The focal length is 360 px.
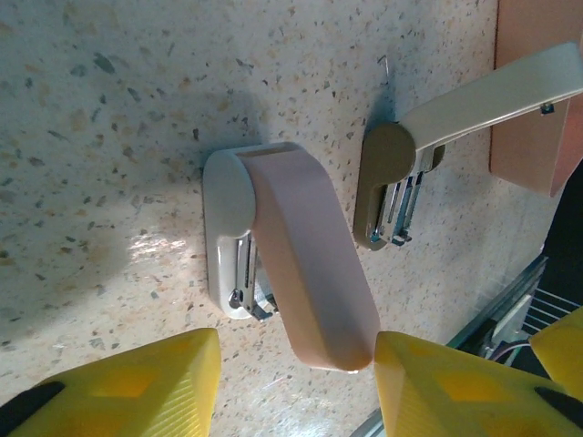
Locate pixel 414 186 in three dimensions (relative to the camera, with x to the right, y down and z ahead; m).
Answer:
(0.056, -0.014, 0.161)

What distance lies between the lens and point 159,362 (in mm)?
71

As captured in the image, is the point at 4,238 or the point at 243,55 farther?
the point at 243,55

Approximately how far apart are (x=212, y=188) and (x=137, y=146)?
23 mm

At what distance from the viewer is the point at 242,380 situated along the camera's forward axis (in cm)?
15.8

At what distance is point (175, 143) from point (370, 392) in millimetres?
242

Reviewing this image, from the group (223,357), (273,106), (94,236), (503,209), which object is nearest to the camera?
(94,236)

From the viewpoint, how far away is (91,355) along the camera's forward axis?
10.6 centimetres

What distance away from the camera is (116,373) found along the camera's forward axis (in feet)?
0.225

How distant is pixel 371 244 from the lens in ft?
0.579

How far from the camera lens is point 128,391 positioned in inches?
2.81

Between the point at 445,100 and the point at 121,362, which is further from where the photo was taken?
the point at 445,100

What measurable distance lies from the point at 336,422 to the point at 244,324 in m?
0.144

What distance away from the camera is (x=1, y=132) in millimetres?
75

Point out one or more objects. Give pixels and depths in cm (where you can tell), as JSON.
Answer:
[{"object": "tiny bent wire", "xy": [387, 66]}, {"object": "stapler", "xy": [223, 228], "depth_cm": 10.5}]

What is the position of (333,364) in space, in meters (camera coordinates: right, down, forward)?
(0.011, 0.037, 0.088)

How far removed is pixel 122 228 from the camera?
0.100 meters
